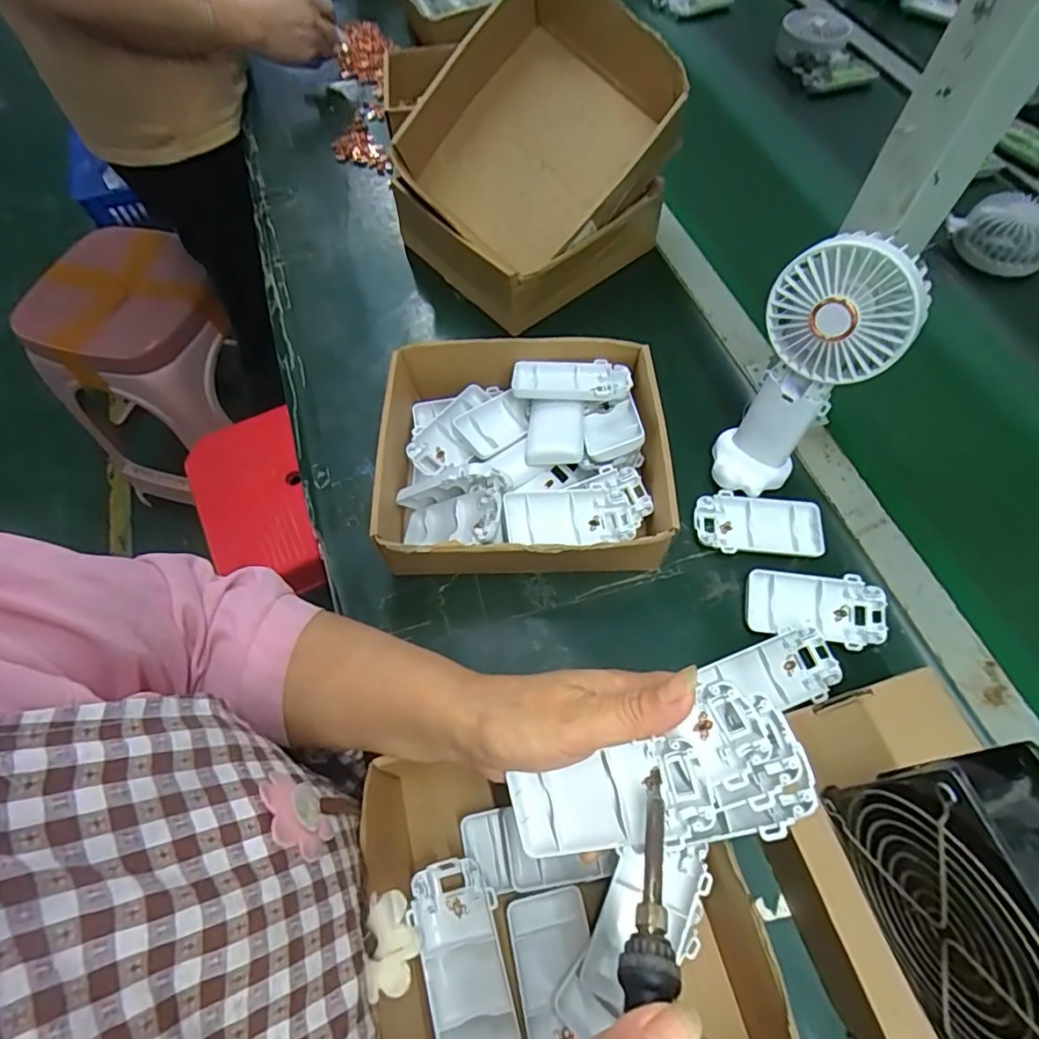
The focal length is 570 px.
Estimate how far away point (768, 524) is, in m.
0.44
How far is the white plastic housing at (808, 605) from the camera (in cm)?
41.3
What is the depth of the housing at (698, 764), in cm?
27.1
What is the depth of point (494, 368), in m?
0.41
